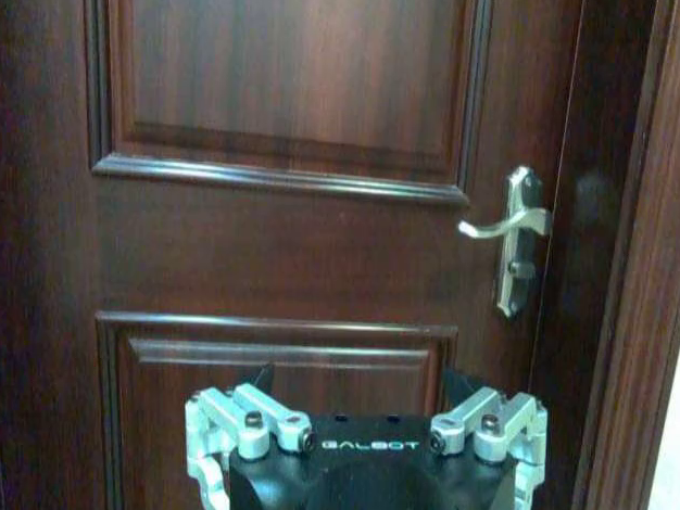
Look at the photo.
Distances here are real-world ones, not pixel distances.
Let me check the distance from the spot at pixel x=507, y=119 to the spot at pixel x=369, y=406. About 31.7 centimeters, straight-line.
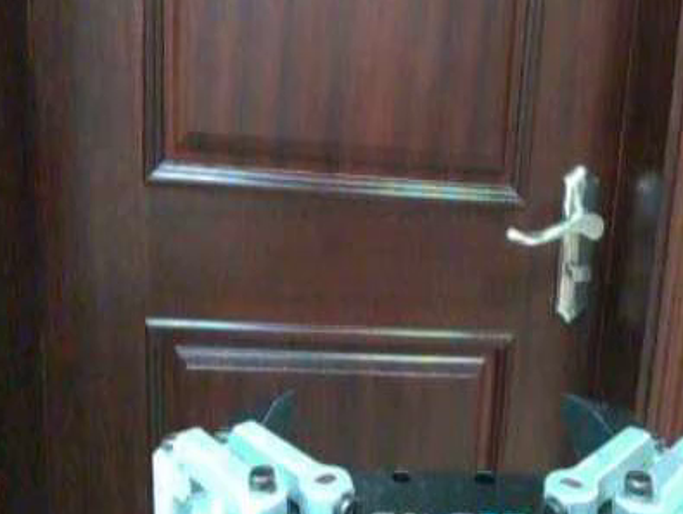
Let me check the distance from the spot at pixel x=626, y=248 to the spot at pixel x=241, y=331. About 45.2 centimeters, straight-line.
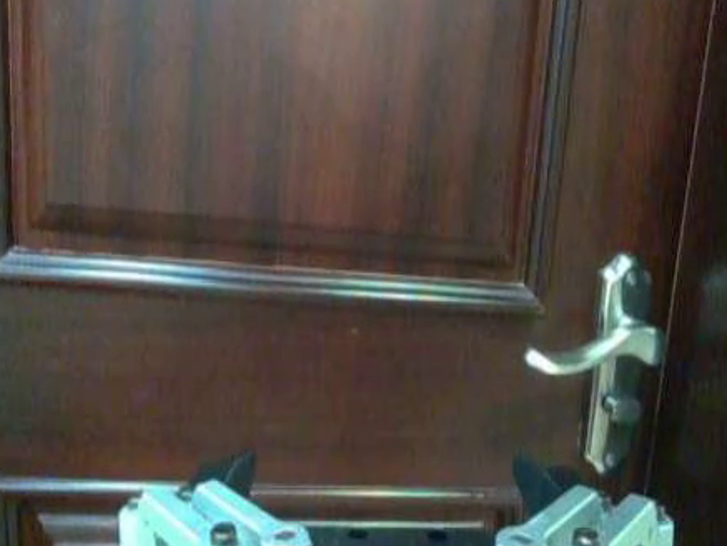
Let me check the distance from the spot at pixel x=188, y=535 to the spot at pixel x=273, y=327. About 29.3 centimeters, straight-line.
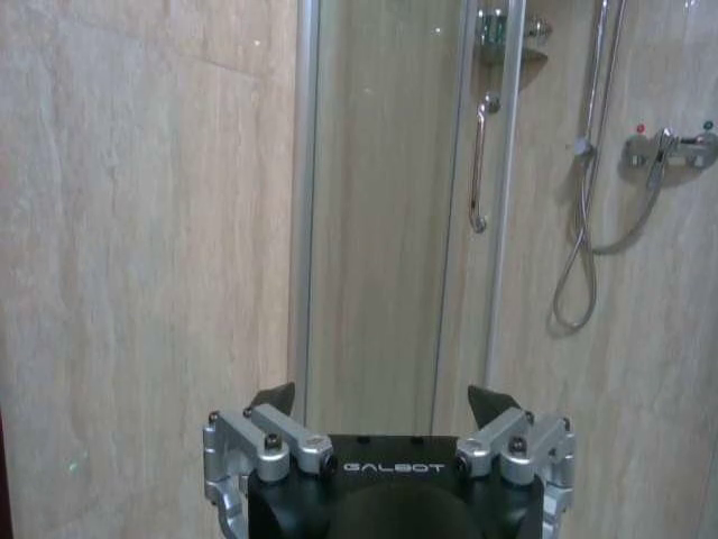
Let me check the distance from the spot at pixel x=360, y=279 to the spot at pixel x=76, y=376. About 50.4 centimeters, straight-line.
